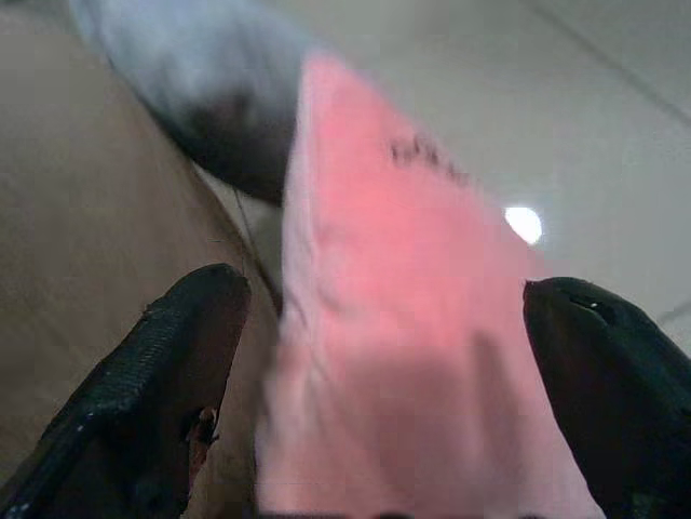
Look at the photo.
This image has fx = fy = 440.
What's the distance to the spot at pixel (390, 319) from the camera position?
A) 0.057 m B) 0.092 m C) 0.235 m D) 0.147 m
D)
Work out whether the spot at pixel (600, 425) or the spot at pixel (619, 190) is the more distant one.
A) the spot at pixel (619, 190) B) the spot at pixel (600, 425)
A)
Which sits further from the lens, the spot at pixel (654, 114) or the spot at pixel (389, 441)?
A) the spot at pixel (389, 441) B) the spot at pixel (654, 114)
B)
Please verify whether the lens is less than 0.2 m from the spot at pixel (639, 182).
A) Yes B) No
B)
